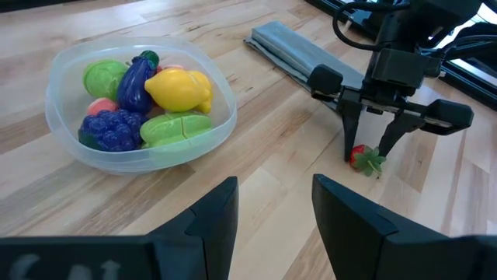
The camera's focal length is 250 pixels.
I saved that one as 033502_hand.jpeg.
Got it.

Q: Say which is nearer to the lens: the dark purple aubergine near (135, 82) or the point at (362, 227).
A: point at (362, 227)
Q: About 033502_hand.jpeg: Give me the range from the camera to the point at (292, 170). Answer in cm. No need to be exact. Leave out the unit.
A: 30
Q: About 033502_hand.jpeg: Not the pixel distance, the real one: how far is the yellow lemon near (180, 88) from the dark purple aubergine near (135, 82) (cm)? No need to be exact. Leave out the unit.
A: 4
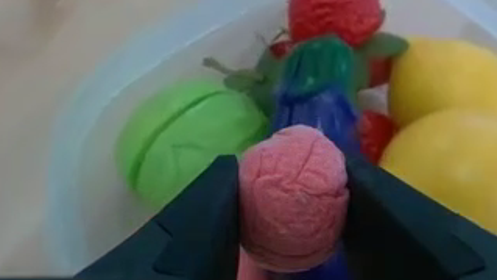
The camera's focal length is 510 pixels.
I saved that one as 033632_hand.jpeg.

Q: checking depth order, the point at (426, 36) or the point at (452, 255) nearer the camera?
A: point at (452, 255)
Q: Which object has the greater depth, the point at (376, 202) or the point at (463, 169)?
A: point at (463, 169)
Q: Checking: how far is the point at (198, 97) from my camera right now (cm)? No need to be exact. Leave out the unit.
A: 16
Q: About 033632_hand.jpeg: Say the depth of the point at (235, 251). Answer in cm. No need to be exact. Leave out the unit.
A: 9
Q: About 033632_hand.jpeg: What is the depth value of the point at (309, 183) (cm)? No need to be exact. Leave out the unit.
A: 9
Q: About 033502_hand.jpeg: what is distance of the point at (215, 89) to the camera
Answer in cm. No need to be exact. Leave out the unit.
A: 30
